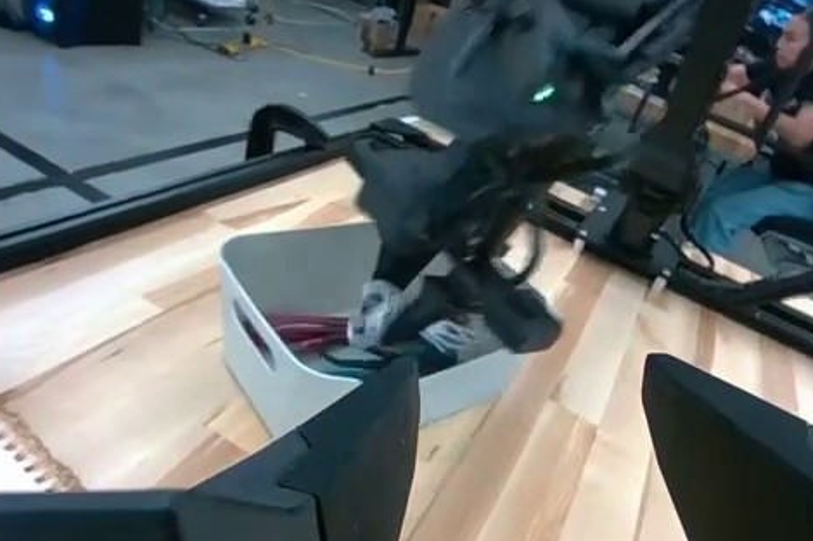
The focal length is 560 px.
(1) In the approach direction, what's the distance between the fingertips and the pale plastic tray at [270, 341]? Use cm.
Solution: 16.7cm
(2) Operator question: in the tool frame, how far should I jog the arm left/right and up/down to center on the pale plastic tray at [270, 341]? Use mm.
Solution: 120mm to the left / 72mm down
